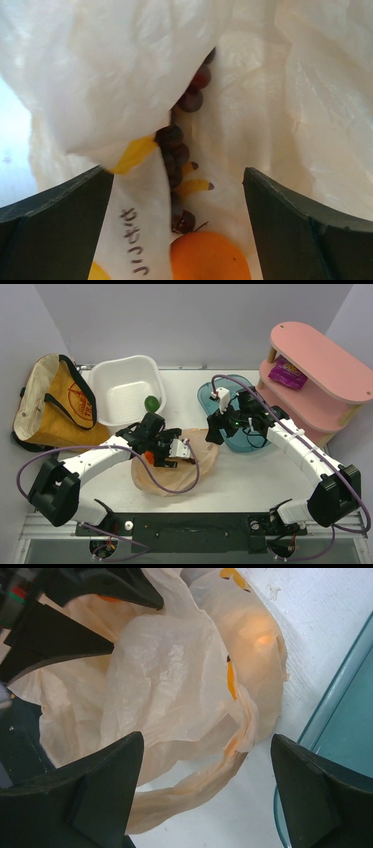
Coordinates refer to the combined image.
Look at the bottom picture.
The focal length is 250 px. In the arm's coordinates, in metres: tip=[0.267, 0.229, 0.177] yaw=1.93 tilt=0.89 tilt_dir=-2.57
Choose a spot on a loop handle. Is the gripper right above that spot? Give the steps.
Loop handle: at (199, 784)
Going straight down, the gripper lands at: (243, 720)
Error right in the picture ≈ -0.009 m
Error up in the picture ≈ -0.032 m
Picture right, in the arm's axes = (cos(yaw), sin(yaw)) = (cos(1.93), sin(1.93)) = (-0.352, 0.936)
Picture up, in the arm's axes = (-sin(yaw), cos(yaw)) = (-0.936, -0.352)
Move = error right · picture right + error up · picture up = -0.009 · (-0.352, 0.936) + (-0.032) · (-0.936, -0.352) = (0.033, 0.003) m
New position = tip + move = (0.267, 0.229) + (0.033, 0.003) = (0.300, 0.232) m
Distance to move = √(0.033² + 0.003²) = 0.033 m
Lined up (within 0.02 m)? 0.033 ≥ 0.02, so no
